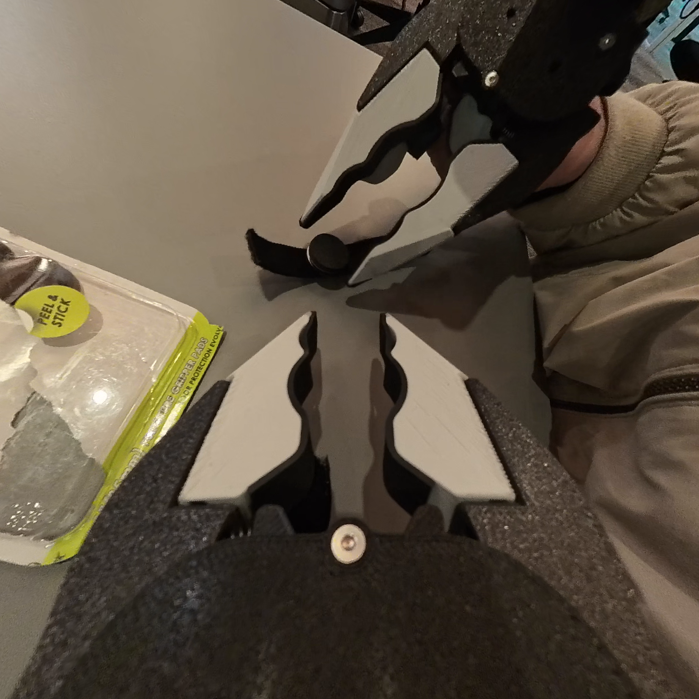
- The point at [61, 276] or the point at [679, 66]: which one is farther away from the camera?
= point at [679, 66]
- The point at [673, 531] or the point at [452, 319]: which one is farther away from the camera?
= point at [452, 319]
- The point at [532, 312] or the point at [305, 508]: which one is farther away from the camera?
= point at [532, 312]
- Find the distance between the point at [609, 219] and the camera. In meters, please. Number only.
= 0.214
